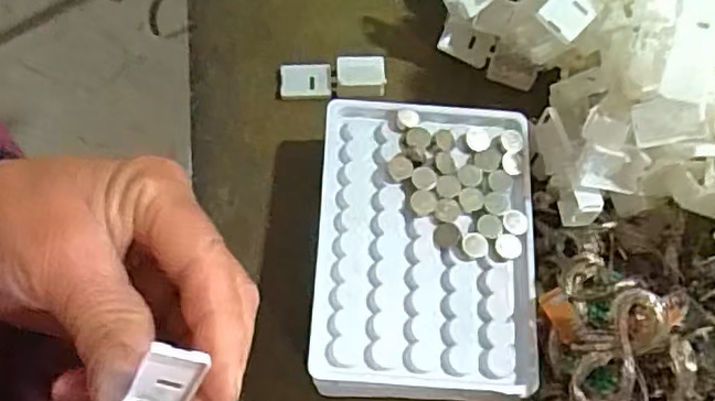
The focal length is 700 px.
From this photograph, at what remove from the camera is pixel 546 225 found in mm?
324

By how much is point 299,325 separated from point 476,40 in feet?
0.570

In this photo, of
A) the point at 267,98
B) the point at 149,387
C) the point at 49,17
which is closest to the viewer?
the point at 149,387

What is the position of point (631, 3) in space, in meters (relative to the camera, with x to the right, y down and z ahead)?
(0.114, -0.082, 0.291)

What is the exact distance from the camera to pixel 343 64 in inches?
14.26

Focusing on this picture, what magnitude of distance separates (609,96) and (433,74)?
101 mm

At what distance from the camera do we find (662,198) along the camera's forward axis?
0.313 meters

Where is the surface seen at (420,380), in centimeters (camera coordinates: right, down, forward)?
(2.6, 7.4, 28.5)

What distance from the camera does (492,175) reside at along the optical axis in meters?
0.316

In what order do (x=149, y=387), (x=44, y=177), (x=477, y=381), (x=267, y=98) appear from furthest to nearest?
1. (x=267, y=98)
2. (x=477, y=381)
3. (x=44, y=177)
4. (x=149, y=387)

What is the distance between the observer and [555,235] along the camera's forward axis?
320 millimetres

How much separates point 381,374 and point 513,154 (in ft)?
0.384

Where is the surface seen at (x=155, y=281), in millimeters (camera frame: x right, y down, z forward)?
(-76, 30, 261)

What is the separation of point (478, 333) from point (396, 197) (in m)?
0.070

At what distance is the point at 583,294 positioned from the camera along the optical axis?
0.288 meters

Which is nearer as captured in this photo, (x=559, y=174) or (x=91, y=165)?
(x=91, y=165)

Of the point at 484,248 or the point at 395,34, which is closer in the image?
the point at 484,248

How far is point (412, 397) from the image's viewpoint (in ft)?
0.991

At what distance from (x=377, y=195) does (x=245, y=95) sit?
4.09 inches

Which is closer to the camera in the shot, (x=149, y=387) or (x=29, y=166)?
(x=149, y=387)

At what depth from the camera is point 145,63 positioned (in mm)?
1283

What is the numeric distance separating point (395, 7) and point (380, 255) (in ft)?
0.527

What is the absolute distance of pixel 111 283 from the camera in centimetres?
23.2
